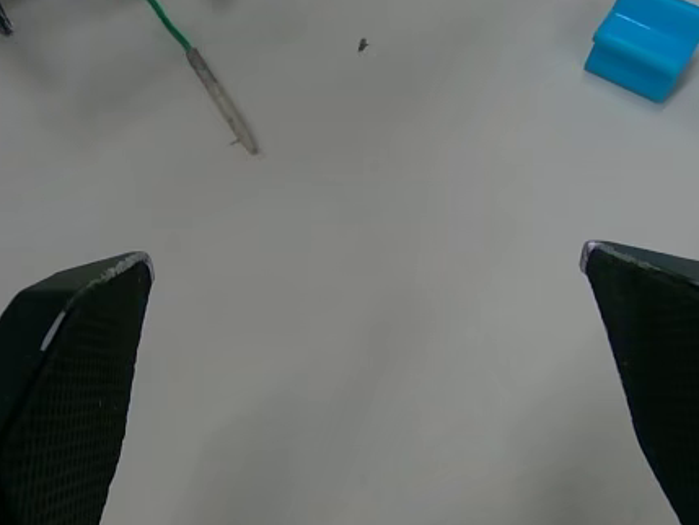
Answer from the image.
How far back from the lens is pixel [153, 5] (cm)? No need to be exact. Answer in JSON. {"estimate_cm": 25}
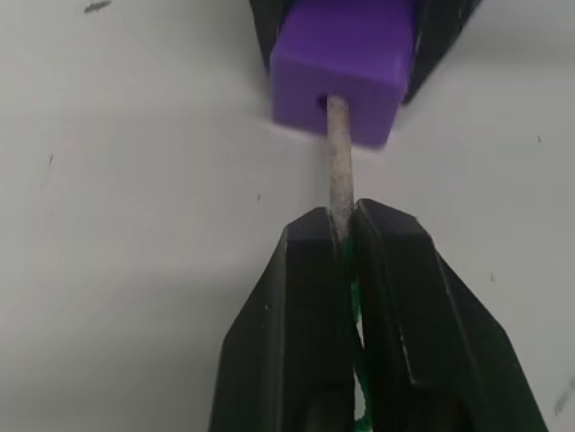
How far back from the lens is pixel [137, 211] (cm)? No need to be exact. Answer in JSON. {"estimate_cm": 13}
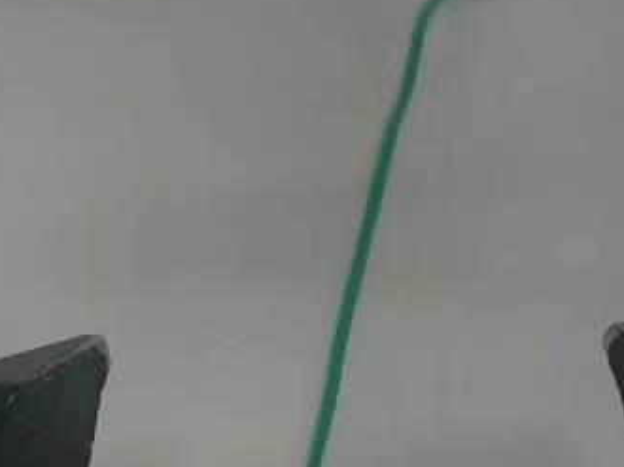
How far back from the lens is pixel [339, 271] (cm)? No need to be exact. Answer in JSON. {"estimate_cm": 17}
